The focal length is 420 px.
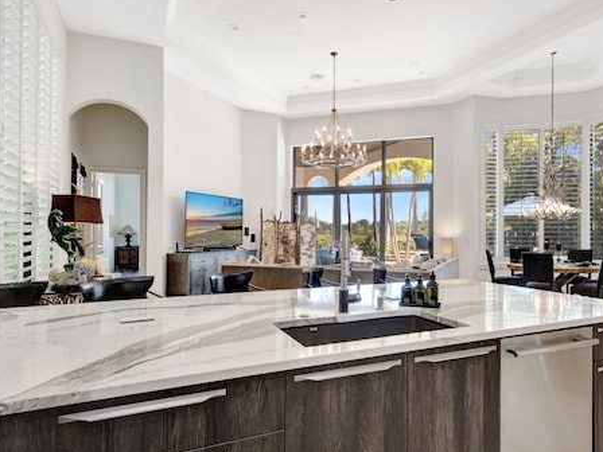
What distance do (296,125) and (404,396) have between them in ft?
26.4

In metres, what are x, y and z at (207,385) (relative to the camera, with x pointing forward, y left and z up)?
(1.16, 0.25, -0.43)

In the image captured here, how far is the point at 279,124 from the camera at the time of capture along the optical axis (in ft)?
28.7

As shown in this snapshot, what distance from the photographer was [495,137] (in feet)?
24.4

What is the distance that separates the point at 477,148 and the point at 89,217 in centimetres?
629

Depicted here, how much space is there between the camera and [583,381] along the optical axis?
1.71 metres

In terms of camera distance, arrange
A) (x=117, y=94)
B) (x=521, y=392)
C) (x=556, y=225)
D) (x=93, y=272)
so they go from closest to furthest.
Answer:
(x=521, y=392)
(x=93, y=272)
(x=117, y=94)
(x=556, y=225)

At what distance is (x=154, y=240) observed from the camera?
5.80m

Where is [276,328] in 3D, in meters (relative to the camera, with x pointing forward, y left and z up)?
(1.63, 0.09, -0.39)

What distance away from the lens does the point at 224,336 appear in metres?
1.51

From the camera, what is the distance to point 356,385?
4.39ft

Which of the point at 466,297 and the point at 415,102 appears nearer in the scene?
the point at 466,297

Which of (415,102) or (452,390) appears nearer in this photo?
(452,390)

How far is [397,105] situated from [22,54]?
6.12m

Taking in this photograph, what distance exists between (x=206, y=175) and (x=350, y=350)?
671 cm

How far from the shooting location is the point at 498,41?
5.72 m

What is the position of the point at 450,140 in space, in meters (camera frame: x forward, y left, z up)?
(7.87, -2.84, 1.62)

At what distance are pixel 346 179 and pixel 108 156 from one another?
4.45 m

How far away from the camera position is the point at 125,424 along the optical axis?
1.09 metres

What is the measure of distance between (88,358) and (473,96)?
7.52 meters

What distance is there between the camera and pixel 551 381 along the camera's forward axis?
5.43 ft

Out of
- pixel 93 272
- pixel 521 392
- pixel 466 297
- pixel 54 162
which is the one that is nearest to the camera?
pixel 521 392

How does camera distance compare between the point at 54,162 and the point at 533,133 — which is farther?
the point at 533,133
